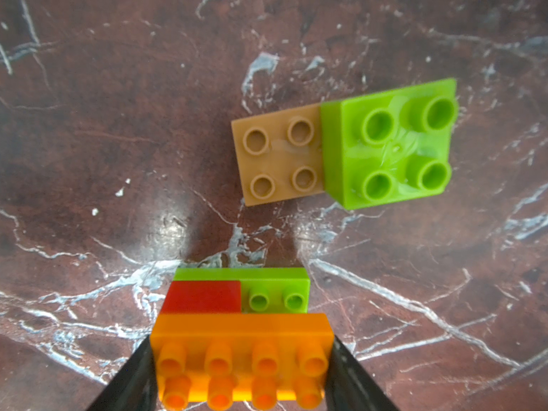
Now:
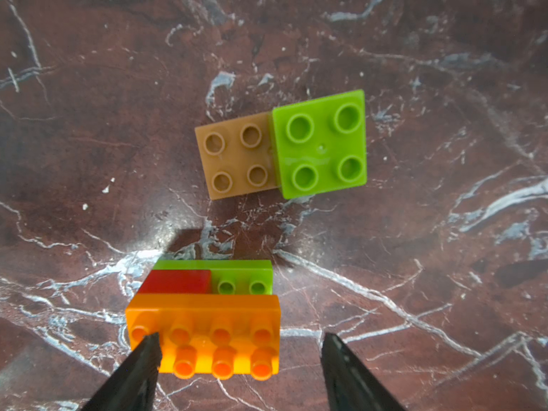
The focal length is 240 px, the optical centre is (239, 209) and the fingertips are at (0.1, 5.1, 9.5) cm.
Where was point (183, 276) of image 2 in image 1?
[210, 289]
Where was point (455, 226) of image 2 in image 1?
[511, 233]
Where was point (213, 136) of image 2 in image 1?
[255, 132]
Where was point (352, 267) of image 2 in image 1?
[395, 277]
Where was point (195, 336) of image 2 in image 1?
[235, 366]
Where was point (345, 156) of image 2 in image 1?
[429, 161]
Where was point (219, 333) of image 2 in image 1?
[265, 363]
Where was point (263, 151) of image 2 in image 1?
[312, 150]
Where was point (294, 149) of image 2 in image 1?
[365, 152]
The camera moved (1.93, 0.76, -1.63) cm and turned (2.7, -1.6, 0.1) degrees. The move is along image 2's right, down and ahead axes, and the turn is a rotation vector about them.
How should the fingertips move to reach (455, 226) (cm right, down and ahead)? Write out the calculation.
In image 1: (511, 233)
Lens distortion: small
Corrected for the turn = (511, 233) rotated by (-2.7, 1.6, -0.1) degrees = (529, 245)
Shift in x = 529 - 455 = 74 px
Pixels from centre = 529 - 239 = 290 px
Depth = (focal length * move right - pixels from centre * move ahead) / shift = (240 * 1.93 - 290 * (-1.63)) / 74 = (463.2 - (-472.7)) / 74 = 935.9 / 74 = 12.6 cm
Right of the camera = (x - centre x) * depth / focal length = (455 - 239) * 12.6 / 240 = 11.3 cm
Down from the camera = (y - centre y) * depth / focal length = (226 - 209) * 12.6 / 240 = 0.9 cm
Offset = (right, down, depth) - fingertips = (11.3, 0.9, 12.6) - (0.1, 5.1, 9.5) = (11.2, -4.2, 3.1) cm
Between the fingers? no
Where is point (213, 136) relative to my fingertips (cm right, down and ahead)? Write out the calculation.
In image 1: (255, 132)
Lens distortion: small
Corrected for the turn = (255, 132) rotated by (-2.7, 1.6, -0.1) degrees = (261, 144)
Shift in x = 261 - 213 = 48 px
Pixels from centre = 261 - 239 = 22 px
Depth = (focal length * move right - pixels from centre * move ahead) / shift = (240 * 1.93 - 22 * (-1.63)) / 48 = (463.2 - (-35.86)) / 48 = 499.06 / 48 = 10.4 cm
Right of the camera ≈ -1.1 cm
Down from the camera ≈ -2.9 cm
Offset = (right, down, depth) - fingertips = (-1.1, -2.9, 10.4) - (0.1, 5.1, 9.5) = (-1.2, -8.0, 0.9) cm
Between the fingers? no
